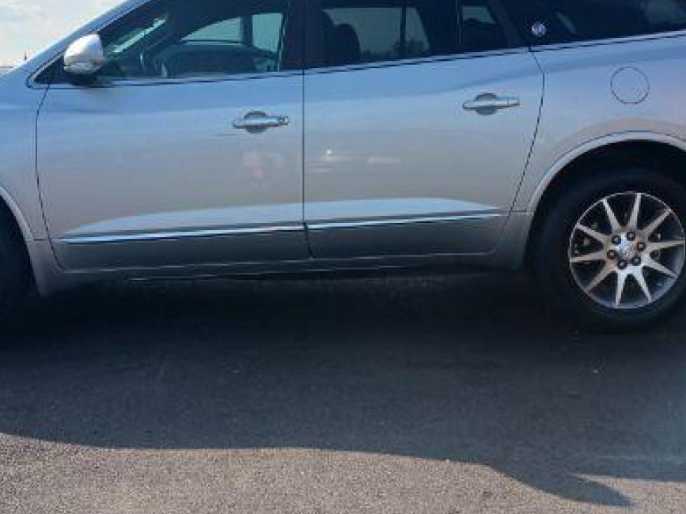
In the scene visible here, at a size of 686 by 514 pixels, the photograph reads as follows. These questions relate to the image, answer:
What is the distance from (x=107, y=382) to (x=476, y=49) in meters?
2.45

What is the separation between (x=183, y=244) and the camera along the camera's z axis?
5128mm

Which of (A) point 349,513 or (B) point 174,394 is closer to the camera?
(A) point 349,513

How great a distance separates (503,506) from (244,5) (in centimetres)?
293

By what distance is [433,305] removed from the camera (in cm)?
617

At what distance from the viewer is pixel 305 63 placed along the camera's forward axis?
16.9 feet

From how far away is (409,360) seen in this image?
16.8 feet

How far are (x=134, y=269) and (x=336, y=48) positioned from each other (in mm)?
1503

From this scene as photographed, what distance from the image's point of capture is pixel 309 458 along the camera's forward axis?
3969 mm

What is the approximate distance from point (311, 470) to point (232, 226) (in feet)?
5.37

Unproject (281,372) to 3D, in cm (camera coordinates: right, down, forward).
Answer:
(-30, 55, 497)

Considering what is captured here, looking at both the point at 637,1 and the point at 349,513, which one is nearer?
the point at 349,513

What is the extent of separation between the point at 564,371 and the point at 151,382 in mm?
1947

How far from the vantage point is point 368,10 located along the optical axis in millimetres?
5270

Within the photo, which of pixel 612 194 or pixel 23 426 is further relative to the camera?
pixel 612 194

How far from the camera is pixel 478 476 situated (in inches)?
149

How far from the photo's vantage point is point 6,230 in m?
5.15

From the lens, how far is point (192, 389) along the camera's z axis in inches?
187

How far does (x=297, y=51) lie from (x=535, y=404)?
208cm

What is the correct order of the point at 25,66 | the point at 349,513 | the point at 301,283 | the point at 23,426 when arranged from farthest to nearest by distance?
the point at 301,283 → the point at 25,66 → the point at 23,426 → the point at 349,513

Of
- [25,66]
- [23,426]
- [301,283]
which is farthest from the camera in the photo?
[301,283]

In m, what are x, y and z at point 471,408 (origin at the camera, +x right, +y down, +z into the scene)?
(0.55, 0.65, 4.47)

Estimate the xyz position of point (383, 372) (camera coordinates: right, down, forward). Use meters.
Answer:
(0.19, 0.55, 4.96)
